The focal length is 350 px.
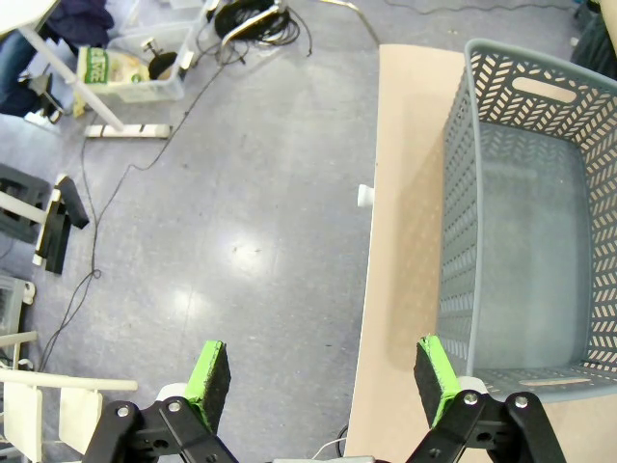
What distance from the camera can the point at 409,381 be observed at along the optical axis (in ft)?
1.041

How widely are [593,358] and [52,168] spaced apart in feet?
6.919

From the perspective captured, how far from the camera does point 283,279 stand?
1223mm

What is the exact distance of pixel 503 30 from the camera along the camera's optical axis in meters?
1.423

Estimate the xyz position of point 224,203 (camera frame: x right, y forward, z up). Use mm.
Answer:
(-323, 1315, 112)

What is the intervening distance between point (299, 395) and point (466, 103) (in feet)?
3.606

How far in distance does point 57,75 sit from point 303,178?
5.988 feet

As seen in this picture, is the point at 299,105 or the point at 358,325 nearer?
the point at 358,325

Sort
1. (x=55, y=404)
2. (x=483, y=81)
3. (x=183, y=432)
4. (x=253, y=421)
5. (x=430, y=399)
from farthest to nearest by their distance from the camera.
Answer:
(x=55, y=404), (x=253, y=421), (x=483, y=81), (x=430, y=399), (x=183, y=432)

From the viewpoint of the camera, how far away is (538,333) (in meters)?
0.311

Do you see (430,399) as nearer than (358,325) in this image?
Yes

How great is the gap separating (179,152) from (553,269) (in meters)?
1.402

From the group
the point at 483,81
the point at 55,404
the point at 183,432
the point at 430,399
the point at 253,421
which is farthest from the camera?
the point at 55,404

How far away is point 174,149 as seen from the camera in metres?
1.404

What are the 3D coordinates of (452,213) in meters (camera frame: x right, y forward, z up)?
(0.132, 0.303, 0.017)

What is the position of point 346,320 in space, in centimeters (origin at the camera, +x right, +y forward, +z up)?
(13.0, 116.7, -30.2)

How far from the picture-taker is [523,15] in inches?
56.94

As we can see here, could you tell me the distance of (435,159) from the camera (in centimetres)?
36.7

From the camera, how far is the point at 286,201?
4.237 feet

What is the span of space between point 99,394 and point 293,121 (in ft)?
4.274

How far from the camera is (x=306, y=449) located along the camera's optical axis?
1067 mm

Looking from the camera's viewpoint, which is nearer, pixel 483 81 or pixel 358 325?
pixel 483 81

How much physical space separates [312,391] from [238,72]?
1.363m
